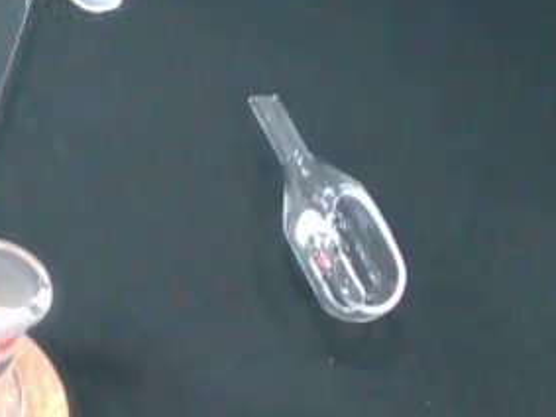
How far does the camera sit from point column 354, row 162 (millimeters)? Answer: 501
If I drew a straight line from point column 533, row 339 to point column 378, row 229, how long would it be (millimeters)? Answer: 85
Along the viewing direction, how far away is point column 303, row 221 (millimeters)? Answer: 464
Quick one: depth of point column 16, row 303 (millimeters)? Answer: 302
What's the range from the camera to point column 378, row 229 (millimeters)? Answer: 455
